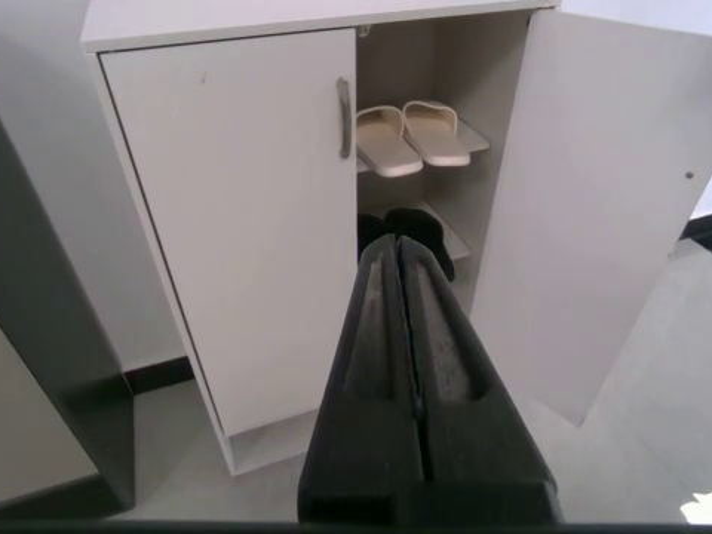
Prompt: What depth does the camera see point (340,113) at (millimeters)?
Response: 469 millimeters

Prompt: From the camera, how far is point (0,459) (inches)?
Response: 22.8 inches

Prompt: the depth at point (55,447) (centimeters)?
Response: 60.0 centimeters

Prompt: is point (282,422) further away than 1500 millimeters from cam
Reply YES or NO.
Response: NO

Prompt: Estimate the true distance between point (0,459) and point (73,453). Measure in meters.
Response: 0.077 meters

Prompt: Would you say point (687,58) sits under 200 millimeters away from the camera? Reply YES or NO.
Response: NO

